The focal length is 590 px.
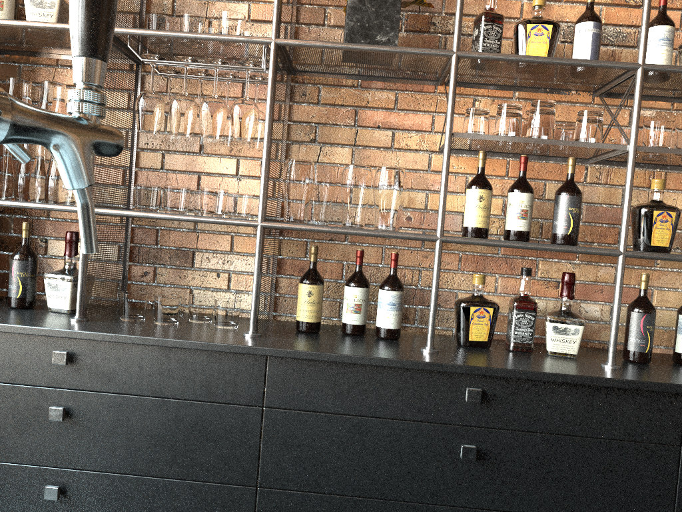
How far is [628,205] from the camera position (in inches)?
71.2

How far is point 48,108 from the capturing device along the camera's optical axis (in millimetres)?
1994

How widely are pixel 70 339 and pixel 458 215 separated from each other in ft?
4.53

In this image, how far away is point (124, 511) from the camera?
1.79 meters

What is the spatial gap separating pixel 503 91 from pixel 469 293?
0.75m

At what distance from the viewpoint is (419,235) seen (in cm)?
184

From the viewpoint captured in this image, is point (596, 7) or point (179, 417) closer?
point (179, 417)

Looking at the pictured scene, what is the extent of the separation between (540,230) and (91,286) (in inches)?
64.4

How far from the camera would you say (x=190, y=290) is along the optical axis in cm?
225

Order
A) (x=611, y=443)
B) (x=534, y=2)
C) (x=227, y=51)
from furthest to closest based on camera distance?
(x=227, y=51) > (x=534, y=2) > (x=611, y=443)

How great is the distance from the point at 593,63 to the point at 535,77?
377 mm

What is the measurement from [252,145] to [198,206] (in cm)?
28

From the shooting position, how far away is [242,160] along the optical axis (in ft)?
7.27

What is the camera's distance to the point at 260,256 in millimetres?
1863

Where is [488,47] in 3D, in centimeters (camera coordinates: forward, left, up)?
(193, -48, 68)

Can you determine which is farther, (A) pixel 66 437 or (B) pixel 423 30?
(B) pixel 423 30

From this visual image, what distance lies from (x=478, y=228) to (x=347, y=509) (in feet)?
3.20

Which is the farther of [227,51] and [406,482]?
[227,51]

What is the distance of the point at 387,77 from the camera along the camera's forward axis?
218 cm

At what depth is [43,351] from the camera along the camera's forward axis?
5.84 feet

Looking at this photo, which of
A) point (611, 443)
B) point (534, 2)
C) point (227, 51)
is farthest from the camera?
point (227, 51)

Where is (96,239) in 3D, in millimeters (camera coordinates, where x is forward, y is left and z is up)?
(383, 158, 11)

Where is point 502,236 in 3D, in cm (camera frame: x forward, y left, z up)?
(221, -60, 7)
